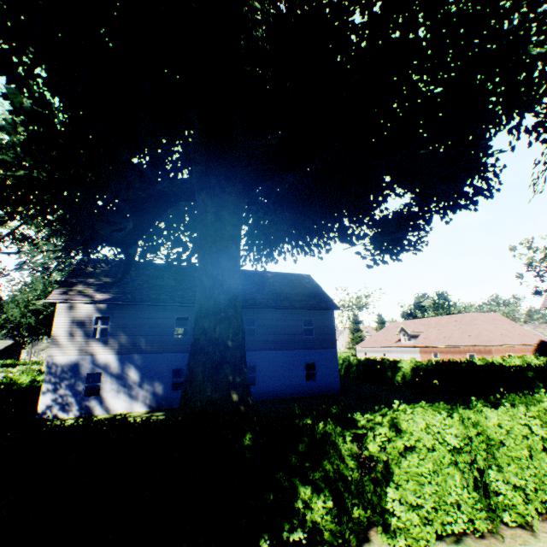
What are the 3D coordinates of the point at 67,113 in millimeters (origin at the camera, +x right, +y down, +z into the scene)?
(-7877, -6116, 10438)

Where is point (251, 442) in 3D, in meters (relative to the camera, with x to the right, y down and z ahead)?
(-0.44, 3.40, 5.51)

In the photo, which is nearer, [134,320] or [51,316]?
[134,320]

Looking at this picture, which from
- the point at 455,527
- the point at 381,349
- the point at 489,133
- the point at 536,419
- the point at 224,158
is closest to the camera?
the point at 455,527

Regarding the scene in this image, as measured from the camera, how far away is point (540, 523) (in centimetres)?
585

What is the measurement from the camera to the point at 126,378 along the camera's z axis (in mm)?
17625

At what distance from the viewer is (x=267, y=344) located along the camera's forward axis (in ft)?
69.9

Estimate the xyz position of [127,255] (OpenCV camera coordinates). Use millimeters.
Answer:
(-6985, -881, 13109)

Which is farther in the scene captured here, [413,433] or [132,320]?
[132,320]

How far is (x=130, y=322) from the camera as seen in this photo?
18.5m

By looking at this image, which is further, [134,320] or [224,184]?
[134,320]

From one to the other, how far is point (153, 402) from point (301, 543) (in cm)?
1524

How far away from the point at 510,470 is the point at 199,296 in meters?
9.02

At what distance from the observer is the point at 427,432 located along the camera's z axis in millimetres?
5773

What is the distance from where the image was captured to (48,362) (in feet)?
54.1

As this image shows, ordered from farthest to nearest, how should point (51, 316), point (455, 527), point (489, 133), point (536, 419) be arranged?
point (51, 316) → point (489, 133) → point (536, 419) → point (455, 527)

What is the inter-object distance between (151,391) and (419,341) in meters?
37.5

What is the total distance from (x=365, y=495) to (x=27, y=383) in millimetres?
21844

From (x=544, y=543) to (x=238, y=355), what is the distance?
25.1 ft

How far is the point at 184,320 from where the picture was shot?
95.5 feet

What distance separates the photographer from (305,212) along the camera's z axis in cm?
1392

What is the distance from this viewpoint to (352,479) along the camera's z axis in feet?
19.1

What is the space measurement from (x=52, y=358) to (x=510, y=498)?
2135 centimetres
